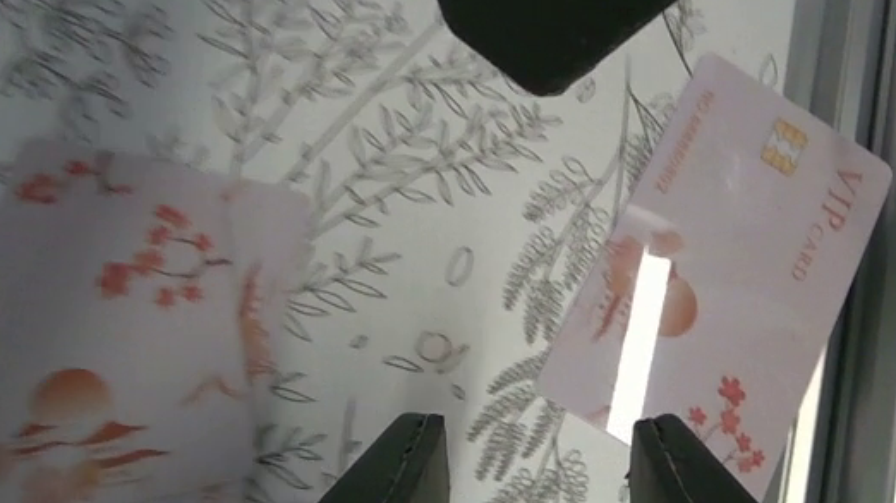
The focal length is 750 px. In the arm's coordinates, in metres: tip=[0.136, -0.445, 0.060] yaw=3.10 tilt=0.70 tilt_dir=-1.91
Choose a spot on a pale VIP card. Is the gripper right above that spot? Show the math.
Pale VIP card: pixel (690, 340)
Spot straight below the gripper: (484, 427)
Gap right in the image ≈ 0.044 m
Gap up in the image ≈ 0.016 m
Image right, in the arm's axes = (cos(yaw), sin(yaw)) = (cos(3.10), sin(3.10)) = (-0.999, 0.042)
Image up, in the arm's axes = (-sin(yaw), cos(yaw)) = (-0.042, -0.999)
Move = gap right × image right + gap up × image up = 0.044 × (-0.999, 0.042) + 0.016 × (-0.042, -0.999) = (-0.045, -0.014) m
New position = tip + move = (0.136, -0.445) + (-0.045, -0.014) = (0.091, -0.459) m
Length of the move = √((-0.045)² + (-0.014)²) = 0.047 m
Lined up (within 0.02 m)? 0.047 ≥ 0.02, so no
